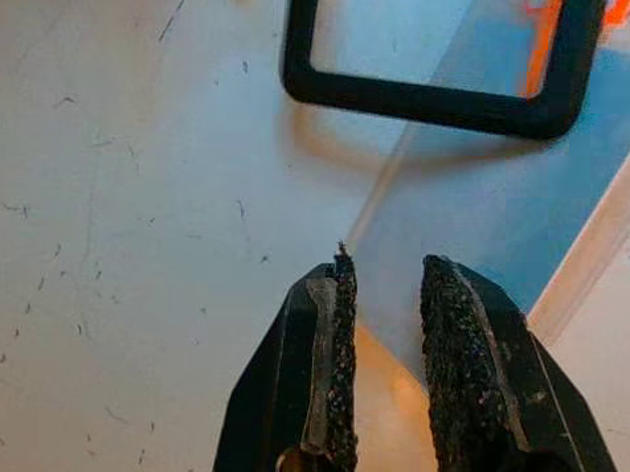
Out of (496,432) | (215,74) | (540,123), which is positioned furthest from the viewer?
(215,74)

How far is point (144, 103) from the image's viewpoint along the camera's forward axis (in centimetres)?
15.4

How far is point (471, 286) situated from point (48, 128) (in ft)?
0.442

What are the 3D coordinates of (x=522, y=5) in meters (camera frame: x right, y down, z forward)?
(0.042, -0.047, 0.106)

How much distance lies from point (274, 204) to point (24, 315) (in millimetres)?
94

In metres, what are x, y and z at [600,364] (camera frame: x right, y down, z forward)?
(0.063, 0.028, 0.117)

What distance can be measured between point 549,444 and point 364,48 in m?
0.094

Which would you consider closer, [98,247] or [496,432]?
[496,432]

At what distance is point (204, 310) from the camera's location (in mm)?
162

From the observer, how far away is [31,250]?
0.567 feet

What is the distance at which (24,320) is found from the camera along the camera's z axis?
178mm

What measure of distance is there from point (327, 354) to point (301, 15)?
0.081 meters

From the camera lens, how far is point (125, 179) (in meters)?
0.161

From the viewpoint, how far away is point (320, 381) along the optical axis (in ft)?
0.247

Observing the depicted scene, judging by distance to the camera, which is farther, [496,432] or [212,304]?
[212,304]

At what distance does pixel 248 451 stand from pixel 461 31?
0.098m

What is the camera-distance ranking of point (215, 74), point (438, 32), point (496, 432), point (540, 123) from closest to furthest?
point (496, 432)
point (540, 123)
point (438, 32)
point (215, 74)

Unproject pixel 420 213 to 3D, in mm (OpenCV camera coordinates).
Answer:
(25, -5, 126)

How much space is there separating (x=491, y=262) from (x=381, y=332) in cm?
3.5

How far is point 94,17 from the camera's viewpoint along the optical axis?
0.497 feet

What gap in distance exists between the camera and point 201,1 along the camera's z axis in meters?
0.144

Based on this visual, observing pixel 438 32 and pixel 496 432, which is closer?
pixel 496 432

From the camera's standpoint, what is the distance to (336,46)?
0.126m
